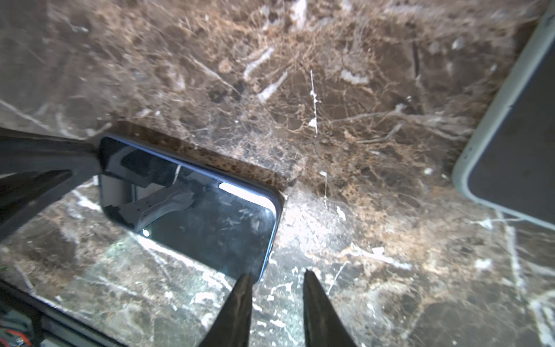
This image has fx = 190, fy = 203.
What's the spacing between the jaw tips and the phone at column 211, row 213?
Around 2.7 inches, I'd say.
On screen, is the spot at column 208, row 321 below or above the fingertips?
The spot at column 208, row 321 appears below the fingertips in the picture.
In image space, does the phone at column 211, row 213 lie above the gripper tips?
Yes.
